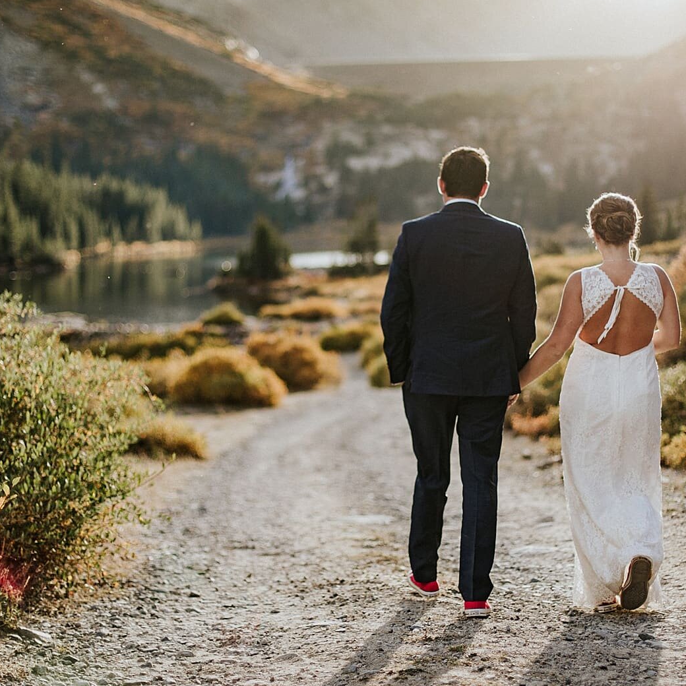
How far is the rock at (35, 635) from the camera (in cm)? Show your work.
Opposite edges: (12, 629), (53, 640)
Physical size ≈ 25.6 cm
Size in the image = √((53 − 12)² + (640 − 629)²) = 42 px
Focal length ≈ 770 px
Distance = focal length × physical size / size in the image = 770 × 25.6 / 42 = 469.3 cm
